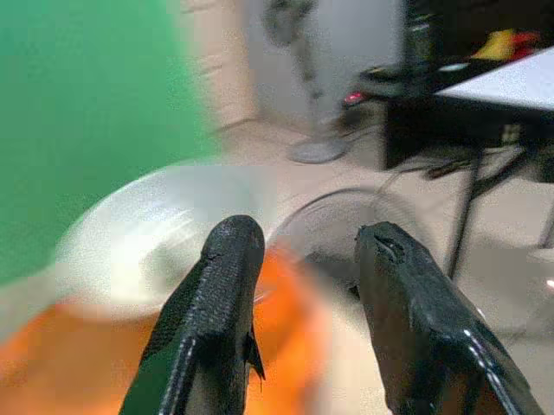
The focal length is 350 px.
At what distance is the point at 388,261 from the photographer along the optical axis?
0.08 metres

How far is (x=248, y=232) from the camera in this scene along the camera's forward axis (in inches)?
3.44

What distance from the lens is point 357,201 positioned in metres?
0.71

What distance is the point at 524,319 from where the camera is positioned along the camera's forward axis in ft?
3.05

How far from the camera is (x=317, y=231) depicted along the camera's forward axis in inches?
30.12

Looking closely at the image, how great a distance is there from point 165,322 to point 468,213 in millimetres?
770

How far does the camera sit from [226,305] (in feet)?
0.20

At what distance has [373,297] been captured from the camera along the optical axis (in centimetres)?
8.1

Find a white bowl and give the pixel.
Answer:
[142,245]

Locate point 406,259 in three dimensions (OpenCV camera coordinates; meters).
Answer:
(0.025, 0.011, 0.072)

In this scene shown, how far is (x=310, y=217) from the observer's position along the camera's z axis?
2.388 ft

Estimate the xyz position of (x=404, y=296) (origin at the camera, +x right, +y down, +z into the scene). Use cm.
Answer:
(2.4, 1.7, 6.8)

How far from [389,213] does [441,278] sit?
0.68 metres
